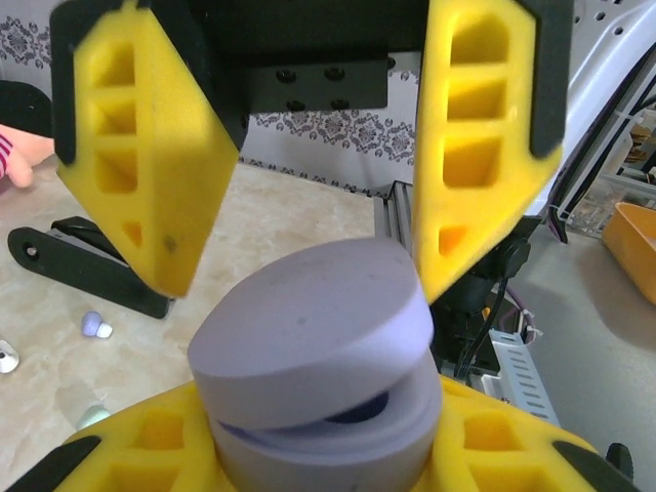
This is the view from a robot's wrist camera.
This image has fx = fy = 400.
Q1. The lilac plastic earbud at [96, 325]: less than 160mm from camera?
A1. Nope

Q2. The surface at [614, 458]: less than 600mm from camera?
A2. Yep

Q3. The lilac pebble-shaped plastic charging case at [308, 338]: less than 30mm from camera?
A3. Nope

